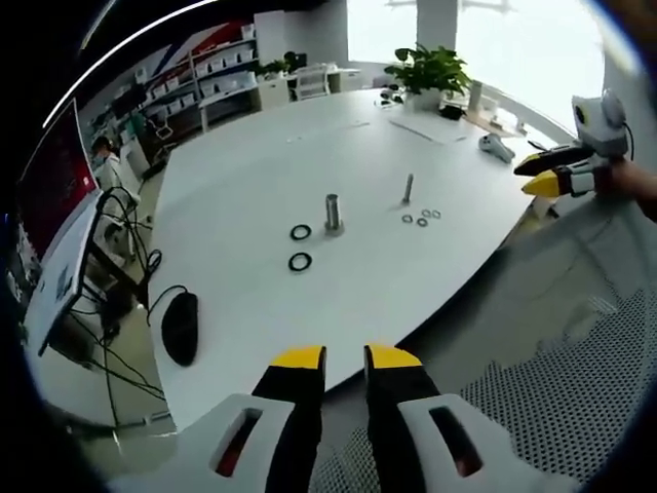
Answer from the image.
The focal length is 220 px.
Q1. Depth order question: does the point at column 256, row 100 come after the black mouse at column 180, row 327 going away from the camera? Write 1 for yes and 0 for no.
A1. 1

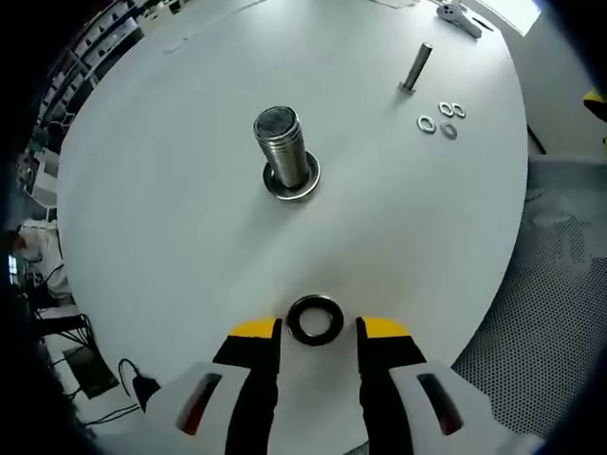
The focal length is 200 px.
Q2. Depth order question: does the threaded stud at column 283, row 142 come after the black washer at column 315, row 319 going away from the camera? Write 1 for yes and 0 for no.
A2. 0

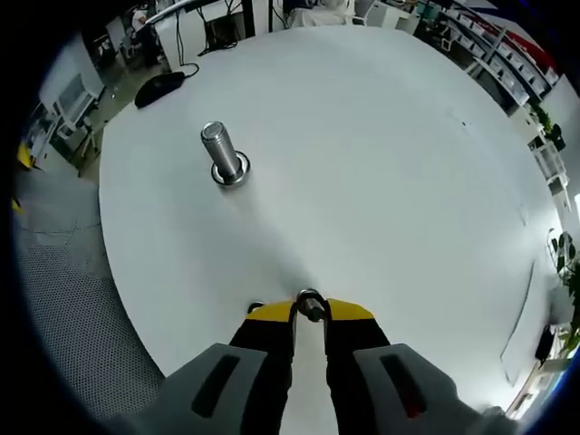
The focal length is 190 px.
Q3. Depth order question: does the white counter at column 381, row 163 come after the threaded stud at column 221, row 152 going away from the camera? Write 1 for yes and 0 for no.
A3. 1

